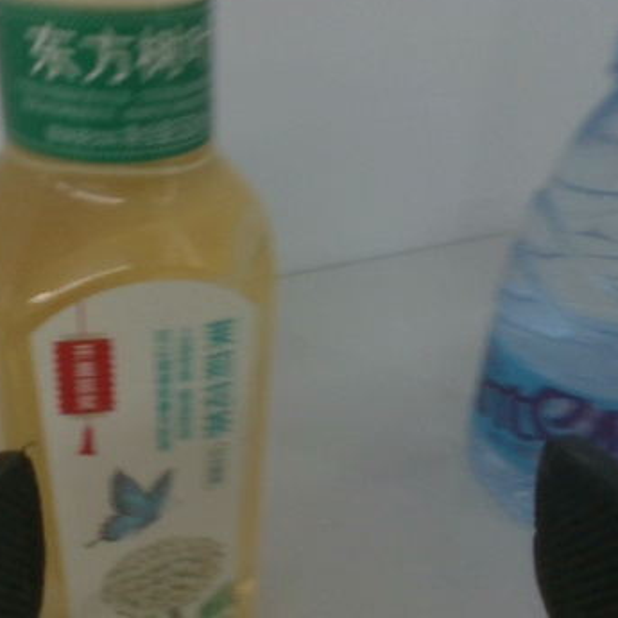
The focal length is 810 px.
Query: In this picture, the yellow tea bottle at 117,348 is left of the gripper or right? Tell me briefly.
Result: Going by the photo, left.
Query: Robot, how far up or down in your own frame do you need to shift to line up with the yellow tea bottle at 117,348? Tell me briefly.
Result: Roughly 0.2 in up.
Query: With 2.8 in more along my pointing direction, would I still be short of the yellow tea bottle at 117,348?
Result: No.
